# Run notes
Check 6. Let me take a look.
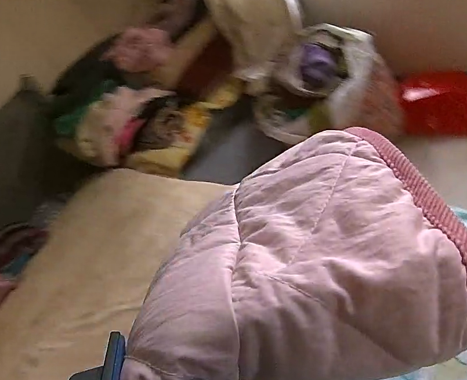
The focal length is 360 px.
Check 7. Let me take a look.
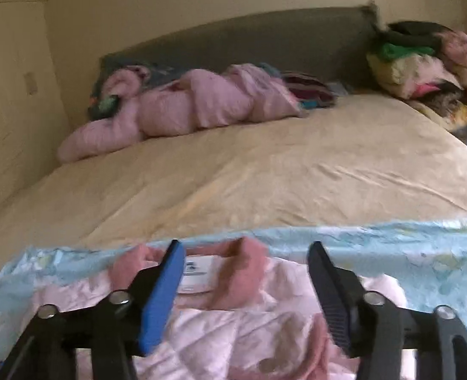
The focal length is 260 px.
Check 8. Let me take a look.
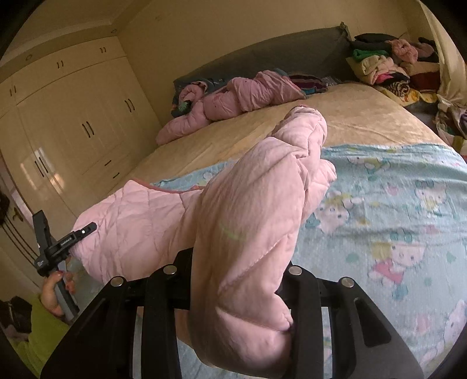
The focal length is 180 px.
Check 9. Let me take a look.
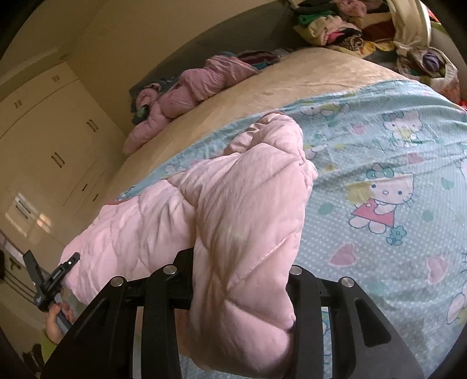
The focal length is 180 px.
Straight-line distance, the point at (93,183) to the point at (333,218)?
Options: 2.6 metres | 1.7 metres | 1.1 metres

2.6 metres

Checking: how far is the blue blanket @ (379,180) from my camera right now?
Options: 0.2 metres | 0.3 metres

0.2 metres

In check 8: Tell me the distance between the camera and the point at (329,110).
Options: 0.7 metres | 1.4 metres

0.7 metres

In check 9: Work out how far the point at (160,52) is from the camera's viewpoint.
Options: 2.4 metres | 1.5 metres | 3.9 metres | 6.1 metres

1.5 metres

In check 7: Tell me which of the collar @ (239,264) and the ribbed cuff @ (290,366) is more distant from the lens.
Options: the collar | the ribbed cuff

the collar

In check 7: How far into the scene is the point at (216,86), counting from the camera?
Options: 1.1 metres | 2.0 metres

1.1 metres

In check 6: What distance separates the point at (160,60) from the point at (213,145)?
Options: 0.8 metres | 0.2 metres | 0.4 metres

0.4 metres

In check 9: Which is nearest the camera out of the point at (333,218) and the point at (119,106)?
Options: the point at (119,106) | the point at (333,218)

the point at (333,218)

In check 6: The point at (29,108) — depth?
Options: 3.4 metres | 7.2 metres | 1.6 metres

1.6 metres

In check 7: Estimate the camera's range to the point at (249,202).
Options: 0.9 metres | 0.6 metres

0.6 metres

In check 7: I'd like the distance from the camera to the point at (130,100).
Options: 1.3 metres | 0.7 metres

1.3 metres

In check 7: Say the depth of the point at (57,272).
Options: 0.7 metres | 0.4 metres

0.4 metres

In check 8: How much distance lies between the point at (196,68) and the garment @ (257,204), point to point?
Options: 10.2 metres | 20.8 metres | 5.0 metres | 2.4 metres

2.4 metres

